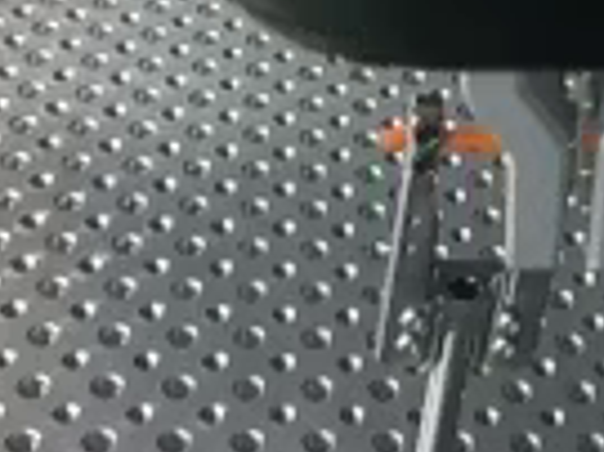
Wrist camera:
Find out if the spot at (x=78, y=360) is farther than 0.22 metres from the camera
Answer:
yes
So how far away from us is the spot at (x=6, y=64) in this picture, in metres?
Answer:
0.518 metres
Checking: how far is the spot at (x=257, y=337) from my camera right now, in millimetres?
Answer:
425 millimetres
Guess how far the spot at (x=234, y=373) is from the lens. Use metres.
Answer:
0.410 metres
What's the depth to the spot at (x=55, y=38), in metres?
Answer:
0.533 metres
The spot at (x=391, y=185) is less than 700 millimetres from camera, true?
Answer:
yes
